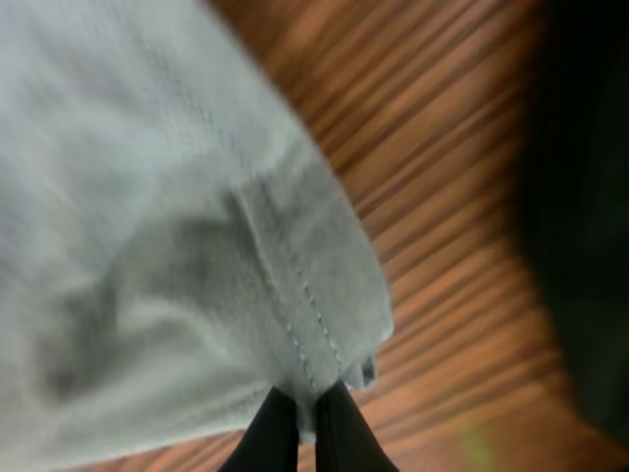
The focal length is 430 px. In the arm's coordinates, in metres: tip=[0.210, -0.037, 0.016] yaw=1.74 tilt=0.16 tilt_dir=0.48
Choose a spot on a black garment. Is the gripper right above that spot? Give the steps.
Black garment: pixel (623, 214)
Where the gripper would land: (301, 308)
Error right in the picture: about 0.074 m
Error up in the picture: about 0.032 m
Picture right, in the arm's axes = (cos(yaw), sin(yaw)) = (cos(1.74), sin(1.74)) = (-0.168, 0.986)
Picture up, in the arm's axes = (-sin(yaw), cos(yaw)) = (-0.986, -0.168)
Move = error right * picture right + error up * picture up = 0.074 * (-0.168, 0.986) + 0.032 * (-0.986, -0.168) = (-0.044, 0.068) m
Goal = tip + move = (0.210, -0.037) + (-0.044, 0.068) = (0.166, 0.031) m
Length of the move = sqrt((-0.044)^2 + 0.068^2) = 0.081 m
Lined up (within 0.02 m)? 0.081 >= 0.02, so no
